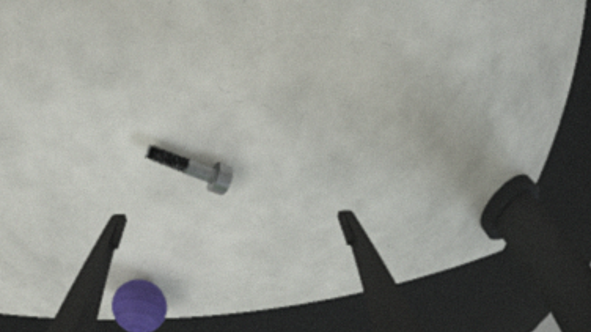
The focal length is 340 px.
<question>How far from the camera would you say the ball located at (139, 306) is? Tell me briefly.</question>
<answer>About 26.5 centimetres from the camera.</answer>
<question>Please compute the straight-line distance between the ball located at (139, 306) and the bolt located at (214, 177). Tell me briefly.</question>
<answer>About 15.0 centimetres apart.</answer>
<question>Tell me whether pixel (393, 236) is closer to the camera than pixel (124, 180).</question>
<answer>no</answer>
<question>What distance separates pixel (124, 180) from pixel (115, 99)? Answer in a sentence.</question>
<answer>It's about 6.9 centimetres.</answer>
<question>I'd like the distance from the camera to the bolt located at (214, 177). Tell me briefly.</question>
<answer>Roughly 23.4 centimetres from the viewpoint.</answer>
<question>Tell me the distance between the camera and pixel (30, 30). Tell me briefly.</question>
<answer>About 15.5 centimetres from the camera.</answer>
<question>Say how far pixel (381, 66) is from pixel (30, 30). Tell me briefly.</question>
<answer>24.4 centimetres</answer>
<question>Farther one, pixel (477, 51) or pixel (115, 99)? Answer in a sentence.</question>
<answer>The farther one is pixel (477, 51).</answer>
